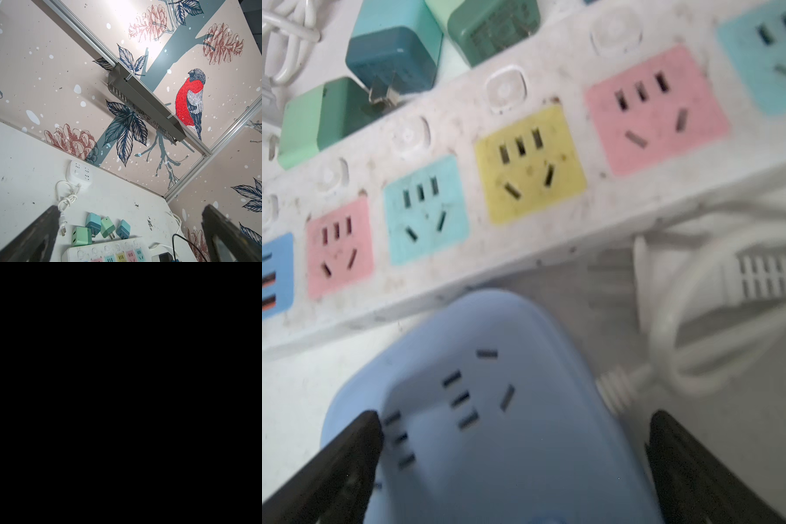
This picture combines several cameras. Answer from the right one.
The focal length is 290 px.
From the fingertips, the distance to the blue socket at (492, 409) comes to 0.4 in.
